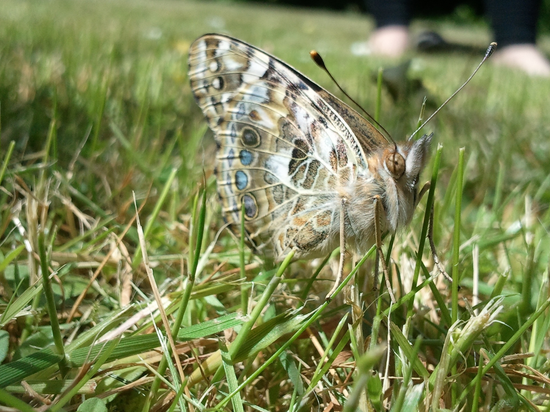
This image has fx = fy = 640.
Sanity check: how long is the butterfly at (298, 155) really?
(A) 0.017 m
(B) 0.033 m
(B)

